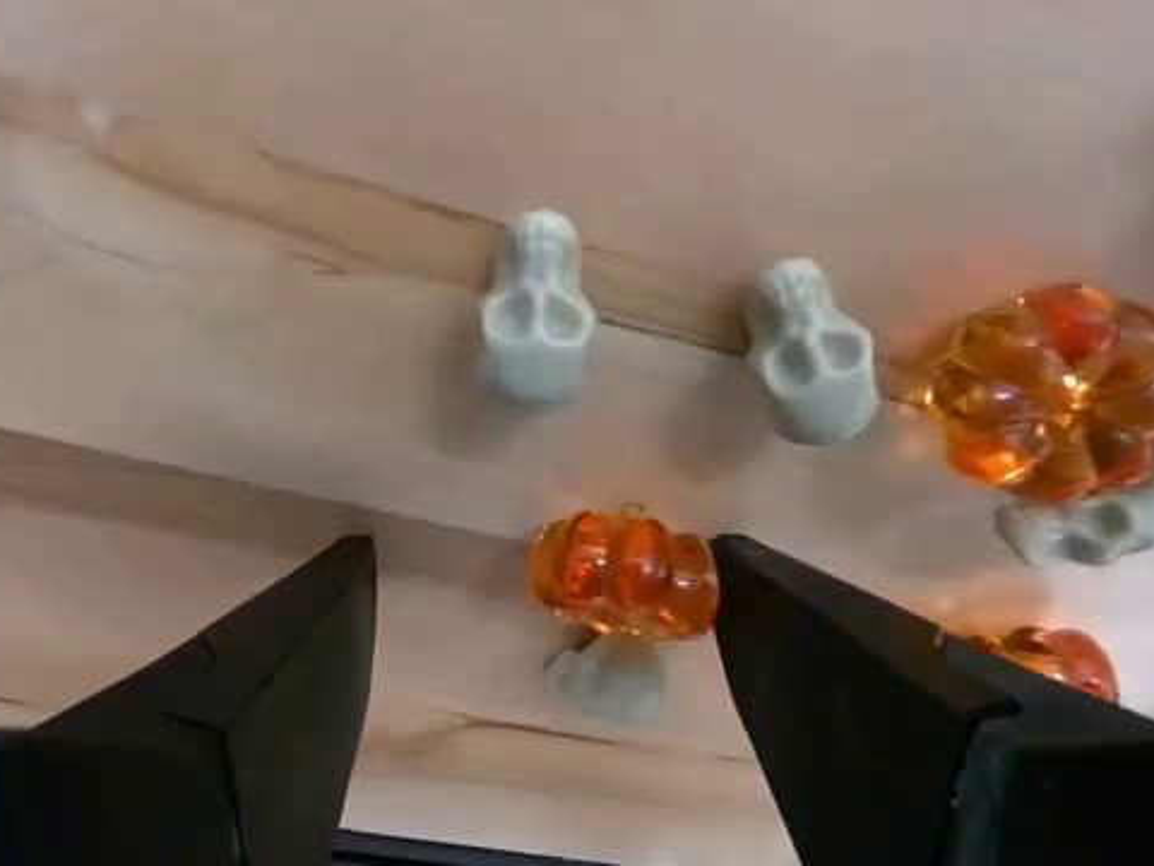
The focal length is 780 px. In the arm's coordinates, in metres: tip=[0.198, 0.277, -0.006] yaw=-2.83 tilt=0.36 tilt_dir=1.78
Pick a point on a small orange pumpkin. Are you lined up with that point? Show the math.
Small orange pumpkin: pixel (623, 573)
Spot straight below the gripper: (556, 564)
Gap right in the picture ≈ 0.007 m
Gap up in the picture ≈ 0.010 m
Picture right, in the arm's axes = (cos(yaw), sin(yaw)) = (cos(-2.83), sin(-2.83)) = (-0.952, -0.307)
Picture up, in the arm's axes = (-sin(yaw), cos(yaw)) = (0.307, -0.952)
Move = gap right × picture right + gap up × picture up = 0.007 × (-0.952, -0.307) + 0.010 × (0.307, -0.952) = (-0.004, -0.012) m
Target = tip + move = (0.198, 0.277) + (-0.004, -0.012) = (0.194, 0.265) m
Distance to move = √((-0.004)² + (-0.012)²) = 0.013 m
Lined up (within 0.02 m)? 0.013 < 0.02, so yes
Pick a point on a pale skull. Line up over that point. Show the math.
Pale skull: pixel (607, 679)
Spot straight below the gripper: (556, 564)
Gap right in the picture ≈ 0.008 m
Gap up in the picture ≈ -0.020 m
Picture right, in the arm's axes = (cos(yaw), sin(yaw)) = (cos(-2.83), sin(-2.83)) = (-0.952, -0.307)
Picture up, in the arm's axes = (-sin(yaw), cos(yaw)) = (0.307, -0.952)
Move = gap right × picture right + gap up × picture up = 0.008 × (-0.952, -0.307) + (-0.020) × (0.307, -0.952) = (-0.014, 0.017) m
Target = tip + move = (0.198, 0.277) + (-0.014, 0.017) = (0.184, 0.294) m
Distance to move = √((-0.014)² + 0.017²) = 0.022 m
Lined up to begin with (within 0.02 m)? 0.022 ≥ 0.02, so no
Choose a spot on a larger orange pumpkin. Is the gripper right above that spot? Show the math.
Larger orange pumpkin: pixel (1059, 383)
Spot straight below the gripper: (556, 564)
Gap right in the picture ≈ 0.046 m
Gap up in the picture ≈ 0.040 m
Picture right, in the arm's axes = (cos(yaw), sin(yaw)) = (cos(-2.83), sin(-2.83)) = (-0.952, -0.307)
Picture up, in the arm's axes = (-sin(yaw), cos(yaw)) = (0.307, -0.952)
Move = gap right × picture right + gap up × picture up = 0.046 × (-0.952, -0.307) + 0.040 × (0.307, -0.952) = (-0.032, -0.052) m
Target = tip + move = (0.198, 0.277) + (-0.032, -0.052) = (0.166, 0.225) m
Distance to move = √((-0.032)² + (-0.052)²) = 0.061 m
Lined up (within 0.02 m)? 0.061 ≥ 0.02, so no
